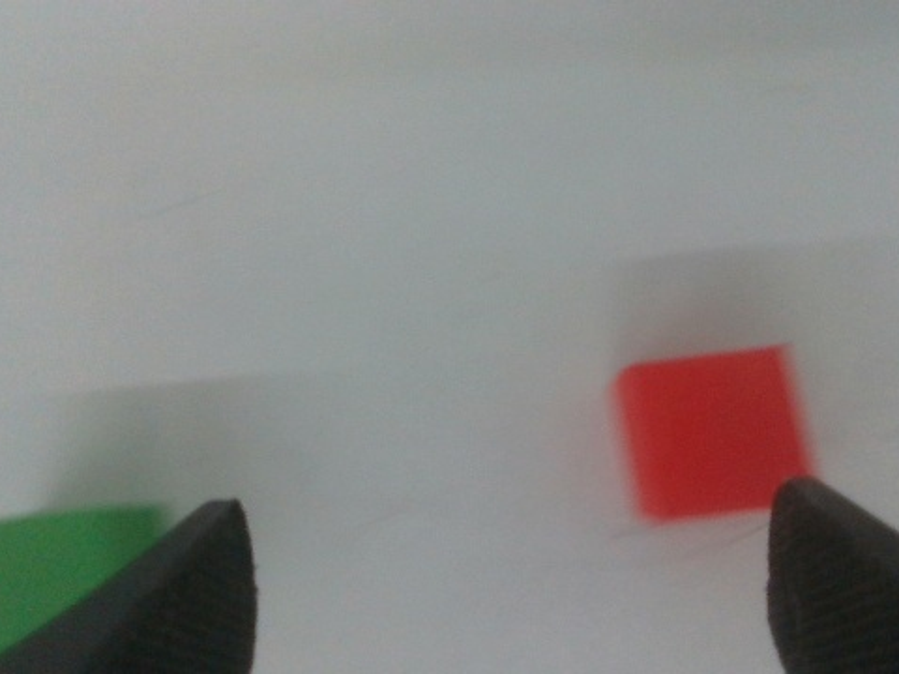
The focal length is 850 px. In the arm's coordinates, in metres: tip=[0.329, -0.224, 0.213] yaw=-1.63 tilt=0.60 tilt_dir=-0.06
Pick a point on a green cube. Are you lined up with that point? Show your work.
Green cube: pixel (49, 570)
Spot straight below the gripper: (522, 532)
Error right in the picture ~ -0.140 m
Error up in the picture ~ -0.004 m
Picture right, in the arm's axes = (cos(yaw), sin(yaw)) = (cos(-1.63), sin(-1.63)) = (-0.059, -0.998)
Picture up, in the arm's axes = (-sin(yaw), cos(yaw)) = (0.998, -0.059)
Move = error right * picture right + error up * picture up = -0.140 * (-0.059, -0.998) + (-0.004) * (0.998, -0.059) = (0.004, 0.140) m
Target = tip + move = (0.329, -0.224) + (0.004, 0.140) = (0.333, -0.084) m
Length of the move = sqrt(0.004**2 + 0.140**2) = 0.140 m
Lined up (within 0.02 m)? 0.140 >= 0.02, so no
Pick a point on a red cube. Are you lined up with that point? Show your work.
Red cube: pixel (712, 431)
Spot straight below the gripper: (522, 532)
Error right in the picture ~ 0.056 m
Error up in the picture ~ 0.027 m
Picture right, in the arm's axes = (cos(yaw), sin(yaw)) = (cos(-1.63), sin(-1.63)) = (-0.059, -0.998)
Picture up, in the arm's axes = (-sin(yaw), cos(yaw)) = (0.998, -0.059)
Move = error right * picture right + error up * picture up = 0.056 * (-0.059, -0.998) + 0.027 * (0.998, -0.059) = (0.024, -0.057) m
Target = tip + move = (0.329, -0.224) + (0.024, -0.057) = (0.353, -0.281) m
Length of the move = sqrt(0.024**2 + (-0.057)**2) = 0.062 m
Lined up (within 0.02 m)? 0.062 >= 0.02, so no
